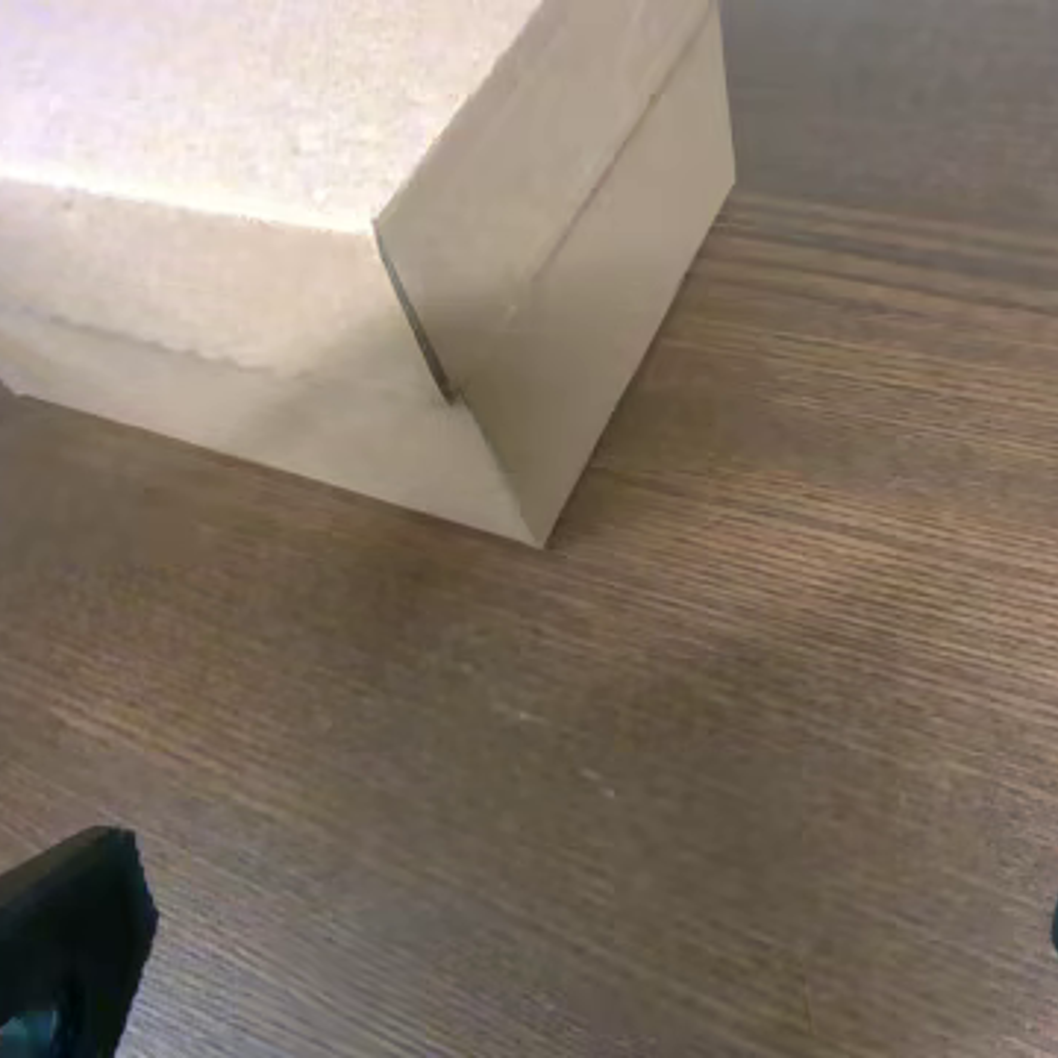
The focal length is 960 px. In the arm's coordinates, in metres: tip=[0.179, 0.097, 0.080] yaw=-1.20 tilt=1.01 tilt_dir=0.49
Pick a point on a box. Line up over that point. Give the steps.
Box: pixel (298, 230)
Going straight down, the gripper lands at: (706, 991)
Gap right in the image ≈ -0.050 m
Gap up in the image ≈ 0.100 m
Image right, in the arm's axes = (cos(yaw), sin(yaw)) = (cos(-1.20), sin(-1.20)) = (0.362, -0.932)
Image up, in the arm's axes = (-sin(yaw), cos(yaw)) = (0.932, 0.362)
Move = gap right * image right + gap up * image up = -0.050 * (0.362, -0.932) + 0.100 * (0.932, 0.362) = (0.075, 0.083) m
Goal = tip + move = (0.179, 0.097) + (0.075, 0.083) = (0.254, 0.180) m
Distance to move = sqrt(0.075^2 + 0.083^2) = 0.112 m
Lined up already (within 0.02 m)? 0.112 >= 0.02, so no
